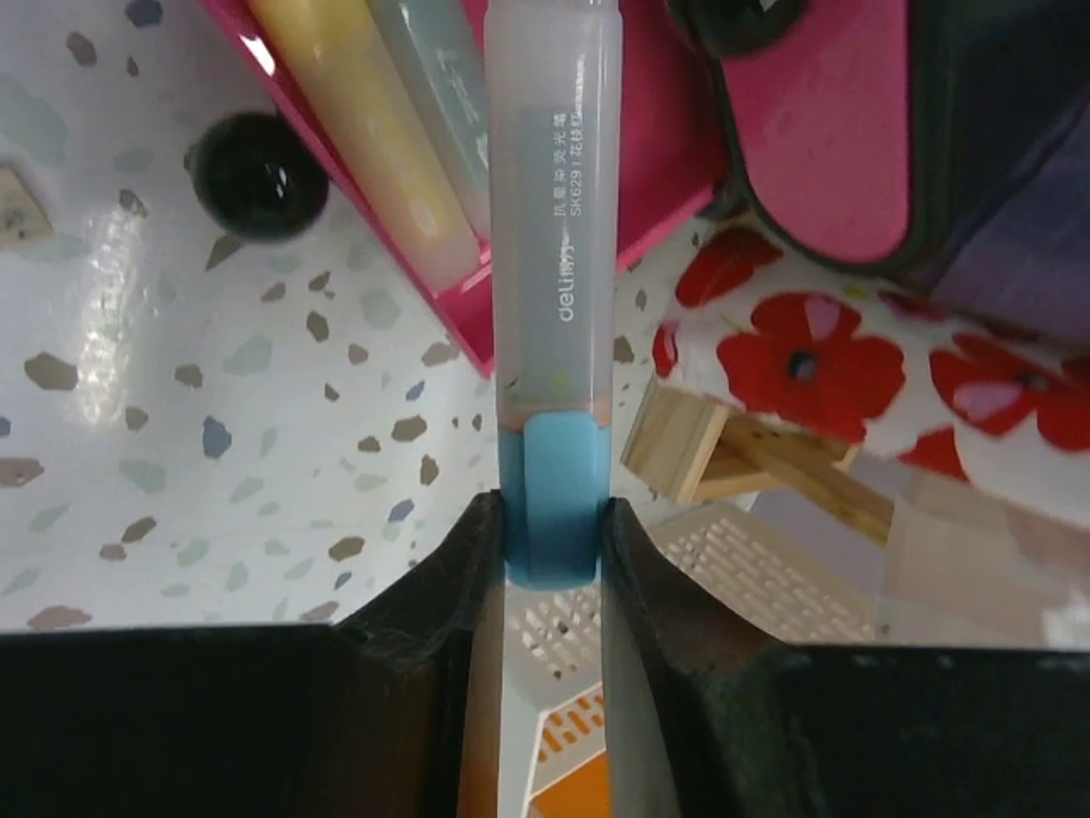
### If the camera photo were rotated 360 degrees, which side of the blue cap at (554, 467) would the yellow highlighter at (327, 41) appear on: right or left? Answer in JSON.
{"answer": "left"}

### If the arm slides the yellow highlighter at (327, 41) to the left in the image, does that move it away from or toward the blue-capped highlighter at (550, 50)? Answer in JSON.
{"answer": "away from"}

### If you spun the picture half a turn, which of the blue cap at (554, 467) or the yellow highlighter at (327, 41) would sit lower in the frame? Answer in JSON.
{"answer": "the yellow highlighter"}

